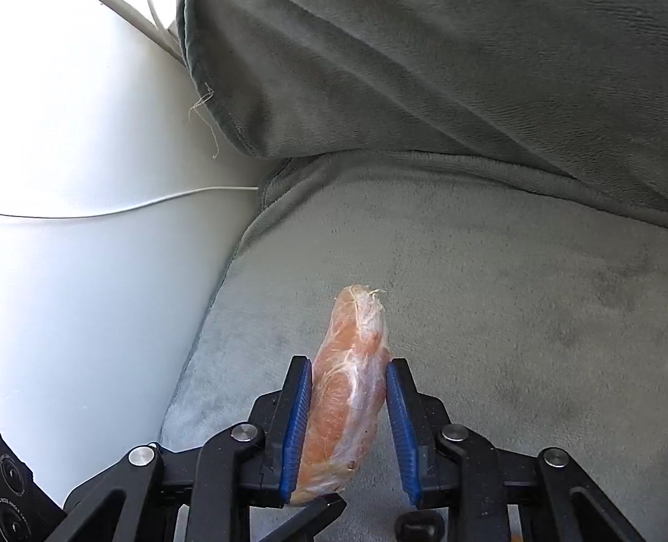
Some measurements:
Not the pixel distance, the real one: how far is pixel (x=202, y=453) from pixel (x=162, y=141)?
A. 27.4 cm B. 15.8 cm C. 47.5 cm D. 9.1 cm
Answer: A
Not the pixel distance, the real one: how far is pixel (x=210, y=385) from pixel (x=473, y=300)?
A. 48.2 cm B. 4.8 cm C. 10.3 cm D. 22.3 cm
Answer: D
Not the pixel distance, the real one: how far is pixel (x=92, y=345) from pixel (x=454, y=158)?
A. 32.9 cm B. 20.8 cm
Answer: A
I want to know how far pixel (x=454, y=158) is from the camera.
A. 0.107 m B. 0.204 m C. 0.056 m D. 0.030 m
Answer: B
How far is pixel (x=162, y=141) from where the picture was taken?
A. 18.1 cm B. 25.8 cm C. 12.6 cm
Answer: B
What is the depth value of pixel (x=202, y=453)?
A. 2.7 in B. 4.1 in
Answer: A
